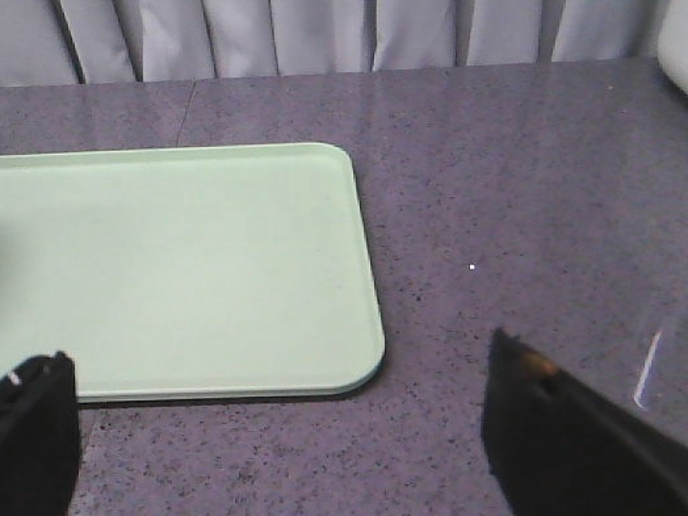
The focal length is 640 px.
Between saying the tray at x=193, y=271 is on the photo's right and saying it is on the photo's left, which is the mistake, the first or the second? The first
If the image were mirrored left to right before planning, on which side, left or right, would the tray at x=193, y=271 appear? Right
